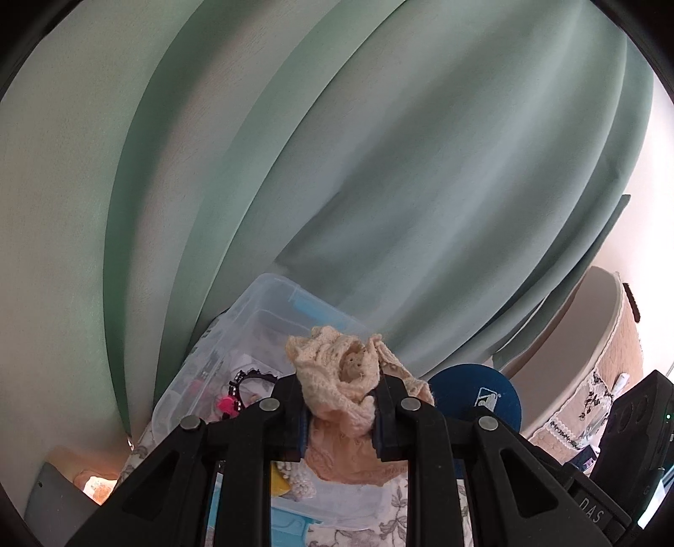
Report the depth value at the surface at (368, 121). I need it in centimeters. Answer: about 29.9 cm
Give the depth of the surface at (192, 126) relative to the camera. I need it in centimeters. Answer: about 12.2 cm
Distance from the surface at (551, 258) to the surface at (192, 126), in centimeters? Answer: about 57.0 cm
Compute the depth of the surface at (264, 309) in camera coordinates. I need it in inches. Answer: about 15.1 in
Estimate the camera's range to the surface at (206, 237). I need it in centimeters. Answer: about 30.5 cm
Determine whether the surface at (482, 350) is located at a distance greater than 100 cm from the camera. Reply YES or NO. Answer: NO
